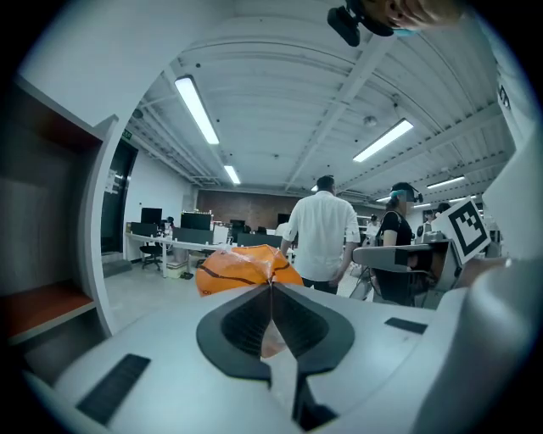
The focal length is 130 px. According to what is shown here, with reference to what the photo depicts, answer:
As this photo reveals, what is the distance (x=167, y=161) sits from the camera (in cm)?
297.9

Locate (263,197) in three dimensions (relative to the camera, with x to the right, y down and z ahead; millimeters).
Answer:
(-336, -921, 5276)

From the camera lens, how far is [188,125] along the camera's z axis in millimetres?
1936

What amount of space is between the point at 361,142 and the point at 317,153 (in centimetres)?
104.7

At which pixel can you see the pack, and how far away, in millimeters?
[246,267], 117 millimeters

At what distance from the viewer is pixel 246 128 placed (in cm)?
219.4

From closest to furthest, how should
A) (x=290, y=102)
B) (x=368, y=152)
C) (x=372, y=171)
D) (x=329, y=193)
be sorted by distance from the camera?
1. (x=329, y=193)
2. (x=290, y=102)
3. (x=368, y=152)
4. (x=372, y=171)

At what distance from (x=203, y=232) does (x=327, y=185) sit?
215.8cm

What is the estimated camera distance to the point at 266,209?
5.243 meters

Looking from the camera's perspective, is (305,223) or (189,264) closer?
(305,223)

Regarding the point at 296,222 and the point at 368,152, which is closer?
the point at 296,222

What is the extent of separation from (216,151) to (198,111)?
1.710 metres

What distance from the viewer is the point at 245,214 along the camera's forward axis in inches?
203.81

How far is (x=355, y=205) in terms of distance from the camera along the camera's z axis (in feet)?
16.608

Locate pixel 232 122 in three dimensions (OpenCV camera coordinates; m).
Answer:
(-0.742, -1.825, 2.022)

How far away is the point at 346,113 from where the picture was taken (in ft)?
5.048

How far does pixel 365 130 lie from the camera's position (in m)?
1.778

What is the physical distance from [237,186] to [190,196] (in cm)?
200.8
